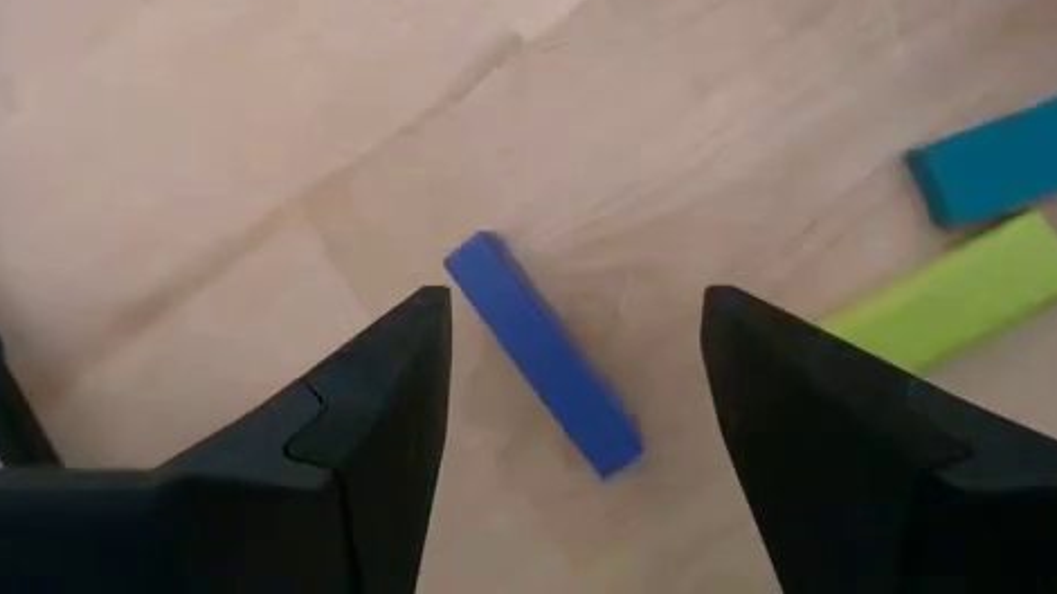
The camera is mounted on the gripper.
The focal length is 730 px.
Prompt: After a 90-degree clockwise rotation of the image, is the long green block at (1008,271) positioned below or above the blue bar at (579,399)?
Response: below

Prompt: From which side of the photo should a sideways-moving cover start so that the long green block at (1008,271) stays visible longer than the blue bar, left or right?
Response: left

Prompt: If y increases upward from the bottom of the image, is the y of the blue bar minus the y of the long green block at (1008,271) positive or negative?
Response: negative

